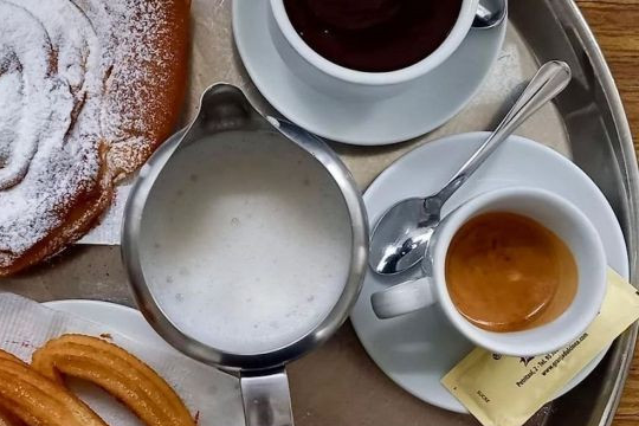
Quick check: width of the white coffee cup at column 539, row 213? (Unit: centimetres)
7.4

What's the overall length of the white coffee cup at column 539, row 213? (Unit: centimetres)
10.5

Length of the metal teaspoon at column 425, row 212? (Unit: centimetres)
13.2

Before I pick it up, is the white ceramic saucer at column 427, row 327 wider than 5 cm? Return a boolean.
true

